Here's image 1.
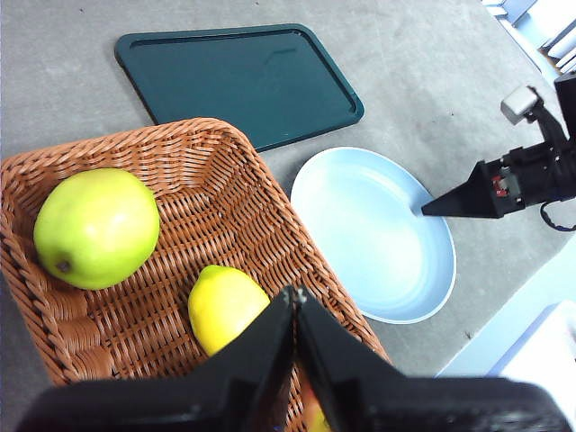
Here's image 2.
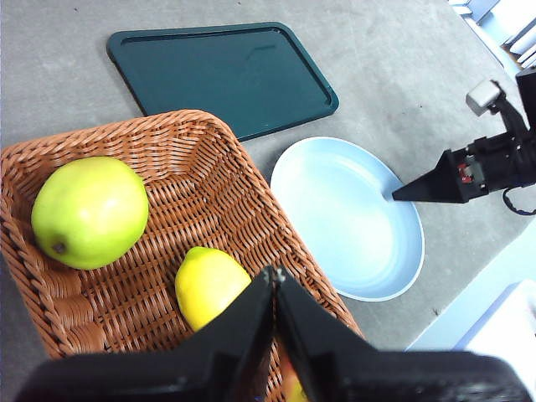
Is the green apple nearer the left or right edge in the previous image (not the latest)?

left

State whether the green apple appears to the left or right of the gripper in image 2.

left

